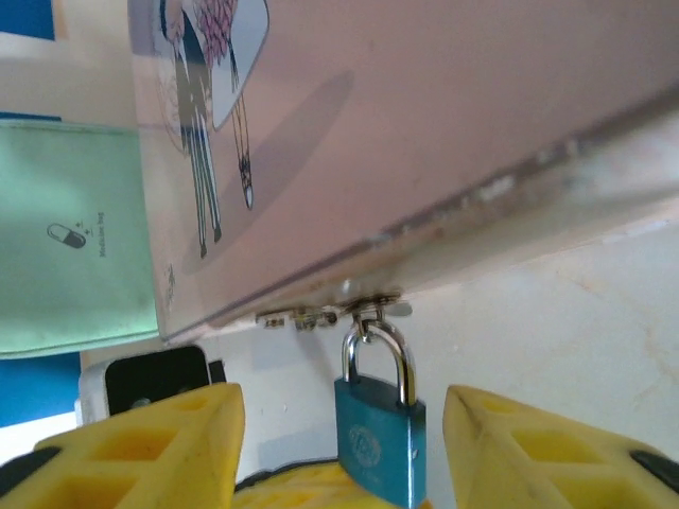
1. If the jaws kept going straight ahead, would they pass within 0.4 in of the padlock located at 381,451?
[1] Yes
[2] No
[2]
